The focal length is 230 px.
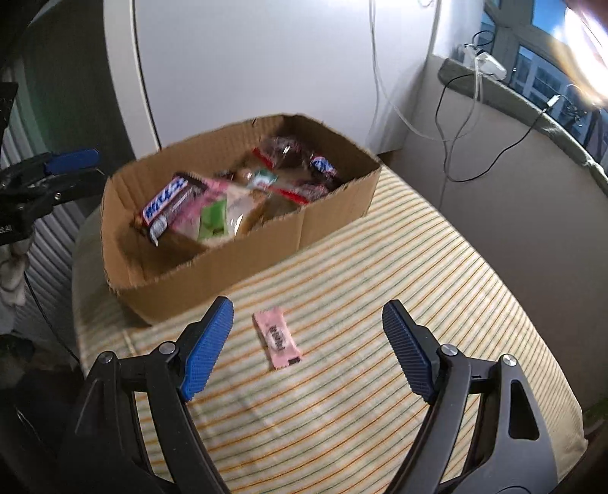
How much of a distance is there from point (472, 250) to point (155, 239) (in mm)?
331

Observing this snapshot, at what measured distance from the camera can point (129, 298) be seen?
121 millimetres

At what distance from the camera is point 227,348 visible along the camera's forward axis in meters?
0.160

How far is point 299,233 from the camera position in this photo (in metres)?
0.194

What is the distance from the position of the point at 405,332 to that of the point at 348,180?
0.690 ft

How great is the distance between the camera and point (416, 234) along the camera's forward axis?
24.4 cm

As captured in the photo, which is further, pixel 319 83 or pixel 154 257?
pixel 319 83

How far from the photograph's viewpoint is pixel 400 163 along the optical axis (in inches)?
26.02

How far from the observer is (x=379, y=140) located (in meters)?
0.562

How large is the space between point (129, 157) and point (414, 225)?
0.423 m

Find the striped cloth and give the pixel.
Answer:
(380, 304)

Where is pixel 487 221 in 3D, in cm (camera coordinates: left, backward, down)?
(-46.6, -46.8, -4.9)

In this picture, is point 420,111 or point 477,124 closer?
point 477,124

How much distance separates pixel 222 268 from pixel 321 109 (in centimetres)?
38.1

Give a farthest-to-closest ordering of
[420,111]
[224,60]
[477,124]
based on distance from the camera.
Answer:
[420,111]
[477,124]
[224,60]

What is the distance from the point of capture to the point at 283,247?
0.638ft

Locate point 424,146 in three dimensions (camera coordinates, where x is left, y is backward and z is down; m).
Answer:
(-0.331, -0.557, -0.262)

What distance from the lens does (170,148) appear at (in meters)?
0.226
